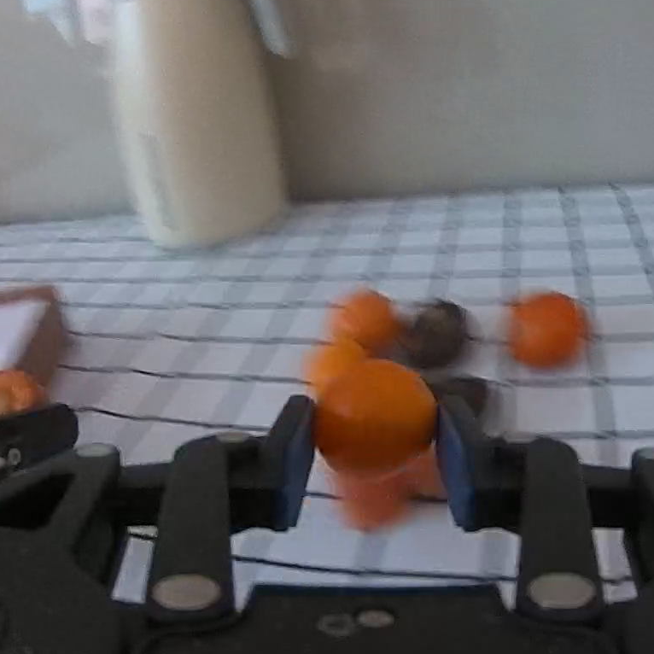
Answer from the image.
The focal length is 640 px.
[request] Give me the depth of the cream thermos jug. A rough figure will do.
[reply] 46 centimetres
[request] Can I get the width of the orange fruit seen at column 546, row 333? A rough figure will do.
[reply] 4 centimetres
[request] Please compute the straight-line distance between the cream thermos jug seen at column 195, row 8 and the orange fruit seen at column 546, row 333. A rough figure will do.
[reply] 36 centimetres
